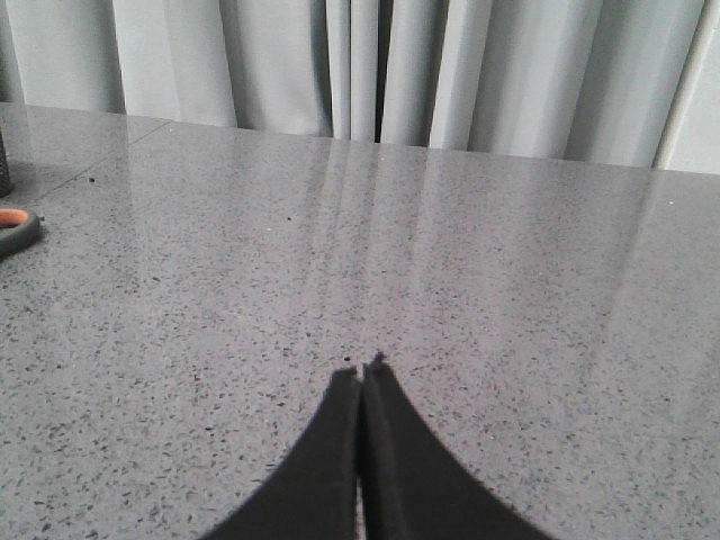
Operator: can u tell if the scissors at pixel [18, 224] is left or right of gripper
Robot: left
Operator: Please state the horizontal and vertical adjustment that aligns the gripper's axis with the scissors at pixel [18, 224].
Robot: left by 21.8 cm / down by 3.3 cm
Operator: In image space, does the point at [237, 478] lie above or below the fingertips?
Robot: below
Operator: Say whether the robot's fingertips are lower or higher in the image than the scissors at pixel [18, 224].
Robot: lower
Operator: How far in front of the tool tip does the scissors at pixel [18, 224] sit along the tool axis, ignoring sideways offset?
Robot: 24.5 cm
